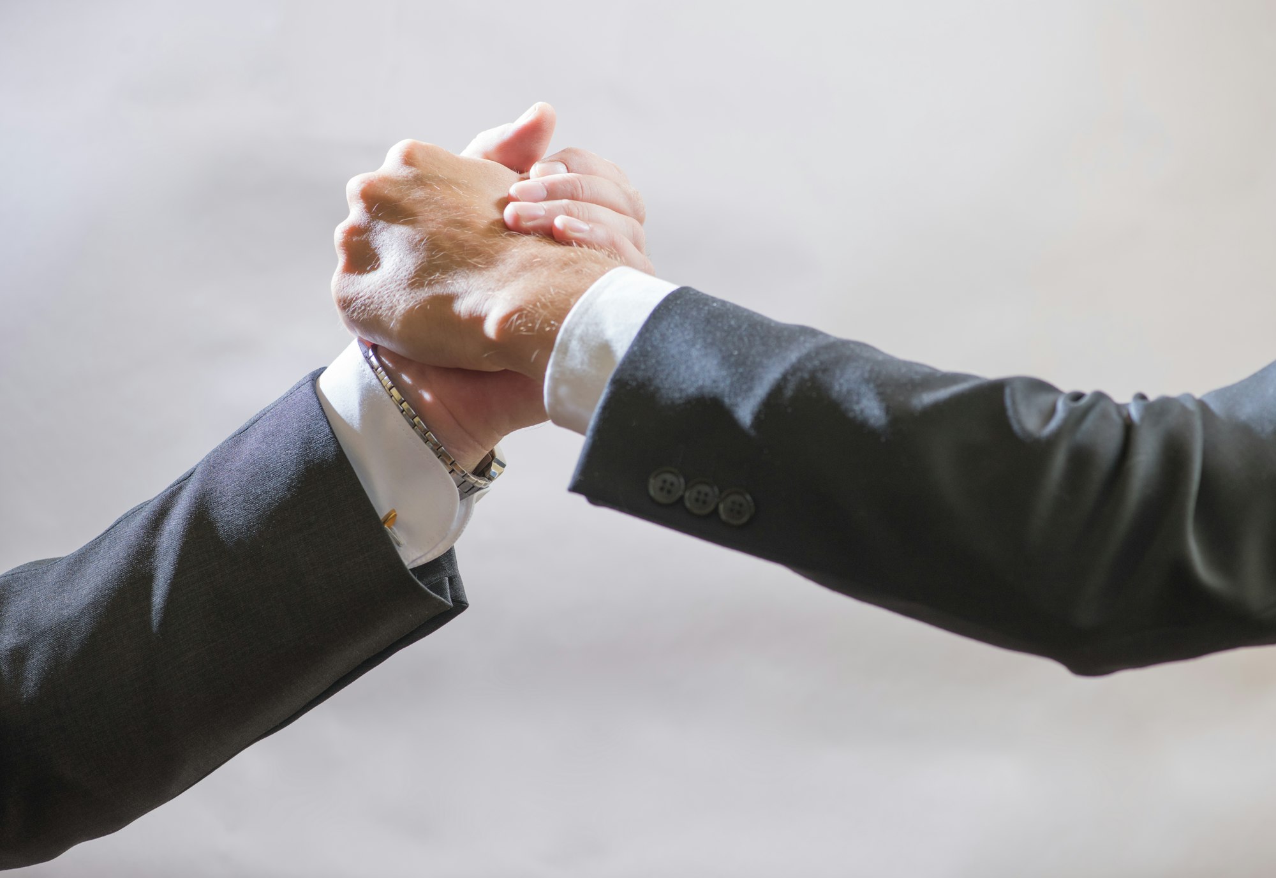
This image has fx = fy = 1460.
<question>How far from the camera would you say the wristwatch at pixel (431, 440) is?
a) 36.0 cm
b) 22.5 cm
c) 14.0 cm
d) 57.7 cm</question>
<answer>d</answer>
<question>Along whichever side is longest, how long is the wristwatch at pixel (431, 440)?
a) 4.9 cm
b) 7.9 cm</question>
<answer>b</answer>
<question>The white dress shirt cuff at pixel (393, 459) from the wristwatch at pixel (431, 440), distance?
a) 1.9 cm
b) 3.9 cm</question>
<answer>a</answer>
